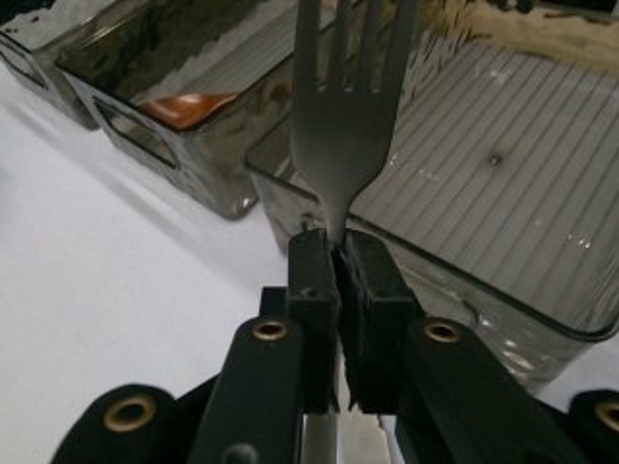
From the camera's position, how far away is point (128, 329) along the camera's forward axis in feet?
0.774

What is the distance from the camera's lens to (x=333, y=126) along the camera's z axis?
85 mm

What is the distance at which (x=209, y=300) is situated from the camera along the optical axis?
0.239 m

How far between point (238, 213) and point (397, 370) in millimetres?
207

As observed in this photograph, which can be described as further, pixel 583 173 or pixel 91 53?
pixel 91 53

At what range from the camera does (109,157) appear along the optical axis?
32.9cm

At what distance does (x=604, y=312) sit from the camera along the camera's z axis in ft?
0.489

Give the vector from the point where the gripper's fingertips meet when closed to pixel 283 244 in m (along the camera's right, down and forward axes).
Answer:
(-0.018, 0.001, 0.126)

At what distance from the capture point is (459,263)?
23.1cm

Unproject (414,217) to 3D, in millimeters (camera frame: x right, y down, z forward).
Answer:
(62, -9, 252)

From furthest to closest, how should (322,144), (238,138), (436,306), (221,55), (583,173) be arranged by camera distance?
(221,55), (583,173), (238,138), (436,306), (322,144)

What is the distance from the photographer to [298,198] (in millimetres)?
180

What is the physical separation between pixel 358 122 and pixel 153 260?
0.693 ft

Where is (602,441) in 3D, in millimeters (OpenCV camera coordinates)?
(35, 25, 52)

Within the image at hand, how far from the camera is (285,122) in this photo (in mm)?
207

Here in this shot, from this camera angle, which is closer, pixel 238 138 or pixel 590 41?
pixel 238 138

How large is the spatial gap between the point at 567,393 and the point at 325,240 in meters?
0.160

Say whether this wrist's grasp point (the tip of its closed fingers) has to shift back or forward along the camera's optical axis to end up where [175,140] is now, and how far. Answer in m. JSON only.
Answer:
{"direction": "forward", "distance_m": 0.108}

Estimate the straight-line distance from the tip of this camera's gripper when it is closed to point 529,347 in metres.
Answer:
0.088

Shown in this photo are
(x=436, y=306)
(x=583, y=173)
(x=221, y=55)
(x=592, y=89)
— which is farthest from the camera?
(x=221, y=55)

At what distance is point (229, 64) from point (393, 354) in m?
0.362

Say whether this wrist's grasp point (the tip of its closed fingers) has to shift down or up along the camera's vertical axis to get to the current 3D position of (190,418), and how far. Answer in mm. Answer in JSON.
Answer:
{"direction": "down", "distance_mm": 20}

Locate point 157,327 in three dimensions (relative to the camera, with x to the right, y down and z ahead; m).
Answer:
(-0.086, 0.054, 0.233)

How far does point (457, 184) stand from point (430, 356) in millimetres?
218

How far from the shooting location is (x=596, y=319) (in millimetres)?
155

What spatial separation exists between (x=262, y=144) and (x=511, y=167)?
160 mm
